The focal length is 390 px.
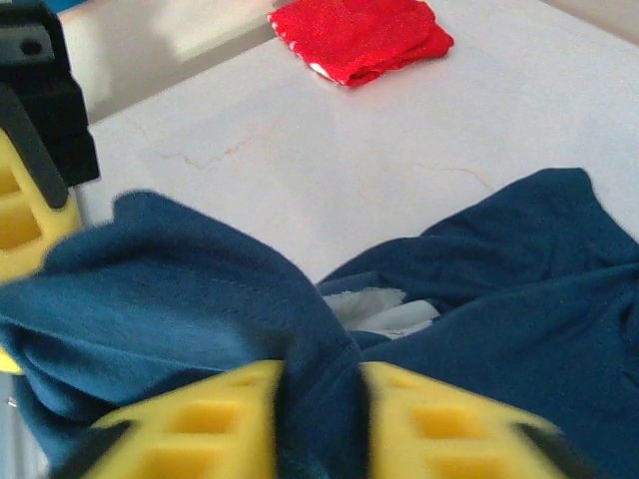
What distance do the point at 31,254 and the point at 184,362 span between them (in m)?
0.050

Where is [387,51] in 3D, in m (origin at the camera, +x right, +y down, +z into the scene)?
(0.093, -0.249, 0.515)

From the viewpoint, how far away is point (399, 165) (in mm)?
451

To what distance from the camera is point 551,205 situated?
14.52 inches

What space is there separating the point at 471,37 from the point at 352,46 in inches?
6.77

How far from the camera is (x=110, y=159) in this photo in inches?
21.68

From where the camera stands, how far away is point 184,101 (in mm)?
594

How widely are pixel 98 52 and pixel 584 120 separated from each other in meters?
0.669

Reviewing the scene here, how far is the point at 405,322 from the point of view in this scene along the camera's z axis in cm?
32.7

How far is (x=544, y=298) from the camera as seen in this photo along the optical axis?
12.19 inches

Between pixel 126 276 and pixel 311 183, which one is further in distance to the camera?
pixel 311 183

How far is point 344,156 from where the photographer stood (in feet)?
1.551

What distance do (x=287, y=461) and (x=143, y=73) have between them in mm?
711

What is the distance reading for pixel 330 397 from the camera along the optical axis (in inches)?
3.22

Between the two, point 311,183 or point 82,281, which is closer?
point 82,281

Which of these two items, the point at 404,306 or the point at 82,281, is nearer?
the point at 82,281

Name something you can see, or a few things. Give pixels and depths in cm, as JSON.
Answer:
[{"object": "navy t-shirt", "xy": [190, 299], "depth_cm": 8.4}]

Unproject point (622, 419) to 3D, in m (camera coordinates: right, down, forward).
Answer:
(0.210, 0.124, 0.268)
